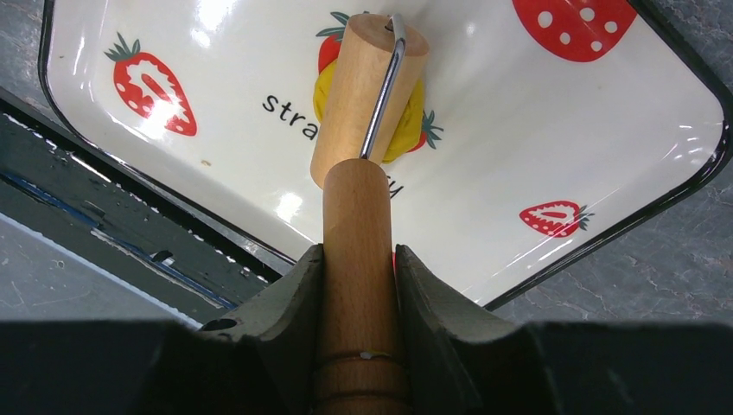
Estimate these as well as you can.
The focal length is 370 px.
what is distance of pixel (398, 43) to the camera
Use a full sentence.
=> The distance between the lens and pixel (398, 43) is 16.2 centimeters.
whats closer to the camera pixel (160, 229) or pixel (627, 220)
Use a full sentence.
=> Weighing pixel (160, 229) against pixel (627, 220) for camera distance, the nearer is pixel (627, 220).
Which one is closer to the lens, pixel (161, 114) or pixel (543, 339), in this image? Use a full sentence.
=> Of pixel (161, 114) and pixel (543, 339), the camera is closer to pixel (543, 339).
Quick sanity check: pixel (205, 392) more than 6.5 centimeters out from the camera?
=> no
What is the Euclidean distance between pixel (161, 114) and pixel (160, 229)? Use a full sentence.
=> A straight line from pixel (161, 114) to pixel (160, 229) would be 11.7 centimeters long.
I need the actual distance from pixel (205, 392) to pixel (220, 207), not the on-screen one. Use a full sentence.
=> The estimated distance from pixel (220, 207) to pixel (205, 392) is 27.0 centimeters.
